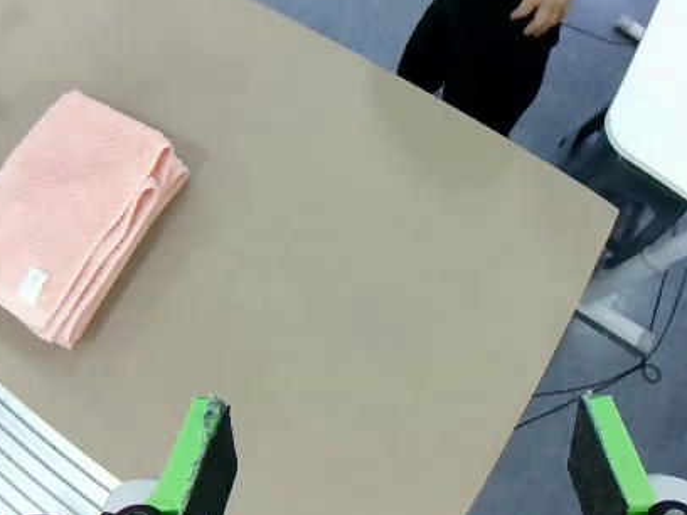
What distance separates pixel column 298, row 7 from the camera?
(A) 94 cm
(B) 351 cm
(C) 181 cm
(D) 679 cm

C

What distance separates pixel column 440, row 507 from the camera?
(A) 63 cm
(B) 243 cm
(C) 478 cm
(D) 124 cm

A

What distance separates pixel column 268, row 130 from the camera?
(A) 53 cm
(B) 74 cm
(C) 103 cm
(D) 38 cm

B

What distance separates pixel column 39, row 487 from the camera?
(A) 74 cm
(B) 40 cm

A

What distance separates pixel column 305, row 246 from the camera?
(A) 237 cm
(B) 129 cm
(C) 70 cm

C

